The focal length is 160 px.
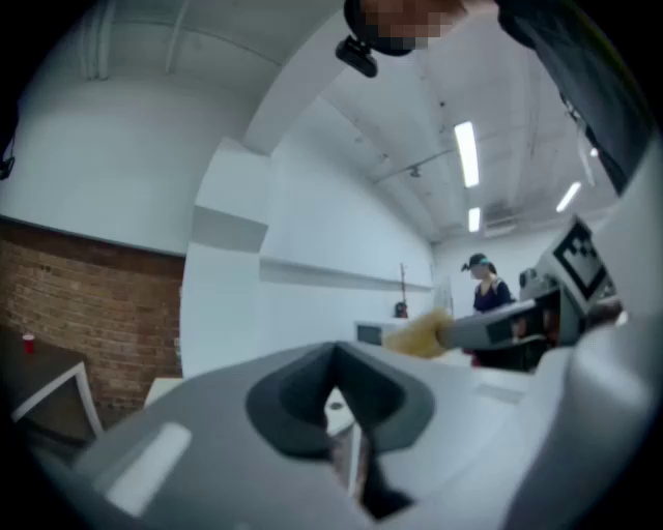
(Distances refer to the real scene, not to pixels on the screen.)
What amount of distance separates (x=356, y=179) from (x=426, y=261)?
3036 millimetres

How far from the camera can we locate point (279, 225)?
1.116 meters

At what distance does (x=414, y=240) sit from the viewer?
3383 millimetres

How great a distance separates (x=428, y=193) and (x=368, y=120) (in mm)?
1867

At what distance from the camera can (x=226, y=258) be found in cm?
79.1

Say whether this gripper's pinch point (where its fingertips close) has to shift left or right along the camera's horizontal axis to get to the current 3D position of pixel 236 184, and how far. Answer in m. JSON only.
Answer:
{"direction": "left", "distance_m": 0.530}

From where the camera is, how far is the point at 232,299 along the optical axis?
780 mm

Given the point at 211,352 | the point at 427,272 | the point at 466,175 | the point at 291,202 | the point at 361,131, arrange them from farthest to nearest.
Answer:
1. the point at 427,272
2. the point at 466,175
3. the point at 361,131
4. the point at 291,202
5. the point at 211,352

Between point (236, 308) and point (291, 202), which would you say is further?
point (291, 202)

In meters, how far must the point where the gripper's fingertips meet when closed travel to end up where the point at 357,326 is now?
1.389

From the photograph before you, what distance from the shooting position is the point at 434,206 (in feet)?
9.684

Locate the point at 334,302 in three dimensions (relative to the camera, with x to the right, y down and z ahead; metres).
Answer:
(0.022, 0.403, 1.596)

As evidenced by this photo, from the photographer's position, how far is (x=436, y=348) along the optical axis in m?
0.133

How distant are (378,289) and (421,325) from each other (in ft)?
7.115

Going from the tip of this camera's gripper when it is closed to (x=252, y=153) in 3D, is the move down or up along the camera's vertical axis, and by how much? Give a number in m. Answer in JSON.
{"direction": "up", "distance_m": 0.755}

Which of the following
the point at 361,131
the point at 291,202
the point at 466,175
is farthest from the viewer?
the point at 466,175

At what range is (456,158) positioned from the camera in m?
1.758

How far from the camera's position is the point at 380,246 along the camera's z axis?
7.033 feet

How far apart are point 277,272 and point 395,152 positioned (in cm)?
218.7

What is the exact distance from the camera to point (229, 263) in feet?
2.627

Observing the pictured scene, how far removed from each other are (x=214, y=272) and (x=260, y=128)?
34.21 inches

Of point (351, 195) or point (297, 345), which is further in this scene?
point (351, 195)

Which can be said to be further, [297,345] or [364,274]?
[364,274]

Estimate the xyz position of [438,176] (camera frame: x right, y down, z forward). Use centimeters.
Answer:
(184.0, -151.8, 218.0)

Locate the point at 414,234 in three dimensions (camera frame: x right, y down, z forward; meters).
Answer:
(1.986, -0.715, 3.459)

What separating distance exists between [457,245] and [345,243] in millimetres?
4435

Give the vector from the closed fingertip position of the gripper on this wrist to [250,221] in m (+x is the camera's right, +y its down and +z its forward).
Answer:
(-0.447, -0.286, 0.658)
